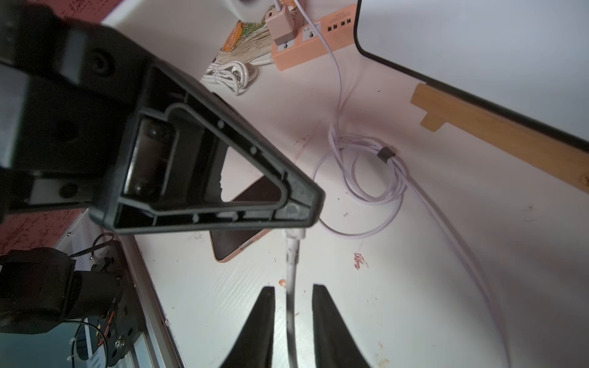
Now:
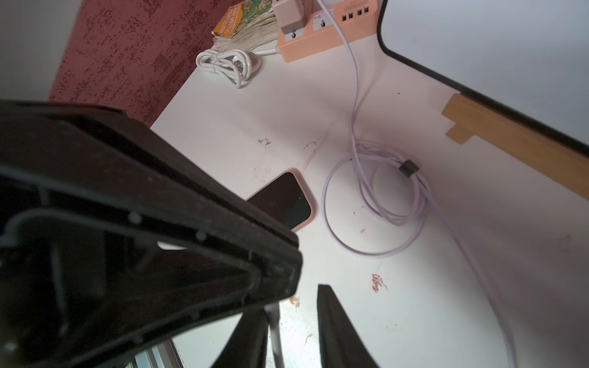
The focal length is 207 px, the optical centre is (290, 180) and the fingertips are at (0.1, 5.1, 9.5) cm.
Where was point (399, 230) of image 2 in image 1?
[379, 211]
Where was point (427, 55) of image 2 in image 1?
[395, 52]
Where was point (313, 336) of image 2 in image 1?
[301, 315]
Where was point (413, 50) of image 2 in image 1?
[383, 49]
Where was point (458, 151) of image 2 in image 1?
[431, 138]
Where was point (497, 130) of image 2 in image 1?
[455, 112]
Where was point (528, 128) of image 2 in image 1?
[484, 109]
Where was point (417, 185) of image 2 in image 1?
[393, 169]
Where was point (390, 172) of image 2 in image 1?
[369, 159]
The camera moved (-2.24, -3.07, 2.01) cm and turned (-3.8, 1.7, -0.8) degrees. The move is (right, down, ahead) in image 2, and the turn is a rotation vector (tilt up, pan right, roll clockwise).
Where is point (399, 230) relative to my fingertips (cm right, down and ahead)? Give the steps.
Match in image 1: (379, 211)
Lens distortion: small
Corrected for the turn = (379, 211) rotated by (3.8, -1.7, 0.8) degrees = (371, 198)
Shift in y = 198 − 230 = -32 px
Pixels from centre = 198 − 180 = 18 px
Depth = (focal length × move down − pixels from centre × move ahead) / shift = (207 × (-3.07) − 18 × 2.01) / (-32) = (-635.49 − 36.18) / (-32) = -671.67 / (-32) = 21.0 cm
Right of the camera ≈ 11.0 cm
Down from the camera ≈ 4.8 cm
From the fingertips = (right, down, depth) − fingertips = (11.0, 4.8, 21.0) − (0.1, 5.1, 9.5) = (10.9, -0.3, 11.5) cm
Between the fingers? no
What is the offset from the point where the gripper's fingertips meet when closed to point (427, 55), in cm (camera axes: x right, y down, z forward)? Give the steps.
Match in image 1: (395, 52)
Lens distortion: small
Corrected for the turn = (395, 52) rotated by (3.8, -1.7, 0.8) degrees = (394, 36)
Shift in x = 394 − 427 = -33 px
Pixels from centre = 394 − 290 = 104 px
Depth = (focal length × move right − pixels from centre × move ahead) / shift = (207 × (-2.24) − 104 × 2.01) / (-33) = (-463.68 − 209.04) / (-33) = -672.72 / (-33) = 20.4 cm
Right of the camera ≈ 13.5 cm
Down from the camera ≈ -11.5 cm
From the fingertips = (right, down, depth) − fingertips = (13.5, -11.5, 20.4) − (0.1, 5.1, 9.5) = (13.4, -16.6, 10.9) cm
Between the fingers? no
